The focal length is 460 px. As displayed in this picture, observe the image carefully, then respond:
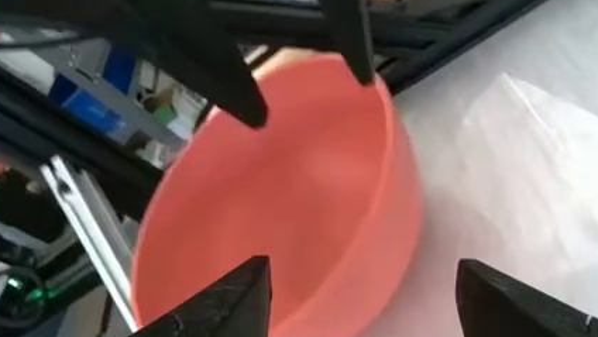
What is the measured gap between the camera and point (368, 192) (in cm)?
24.1

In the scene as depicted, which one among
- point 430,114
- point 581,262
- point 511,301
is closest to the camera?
point 511,301

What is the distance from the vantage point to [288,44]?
270 mm

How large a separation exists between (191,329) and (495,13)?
0.276m

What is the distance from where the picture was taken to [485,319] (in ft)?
0.283

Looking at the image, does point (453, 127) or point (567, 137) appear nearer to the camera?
point (567, 137)

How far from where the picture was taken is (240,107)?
0.489 ft

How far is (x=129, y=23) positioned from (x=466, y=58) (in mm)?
231

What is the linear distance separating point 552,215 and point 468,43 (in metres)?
0.135

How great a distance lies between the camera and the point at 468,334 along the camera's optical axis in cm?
9.4

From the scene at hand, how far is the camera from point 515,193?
0.218 m

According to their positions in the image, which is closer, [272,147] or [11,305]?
[272,147]

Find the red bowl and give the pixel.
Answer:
(291,224)

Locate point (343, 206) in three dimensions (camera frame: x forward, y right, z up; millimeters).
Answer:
(246, 24, -21)

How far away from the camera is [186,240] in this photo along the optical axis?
0.815ft

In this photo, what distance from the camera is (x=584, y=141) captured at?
0.688ft

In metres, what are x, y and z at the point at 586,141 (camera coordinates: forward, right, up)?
(0.209, 0.135, 0.013)

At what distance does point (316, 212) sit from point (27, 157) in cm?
18.6
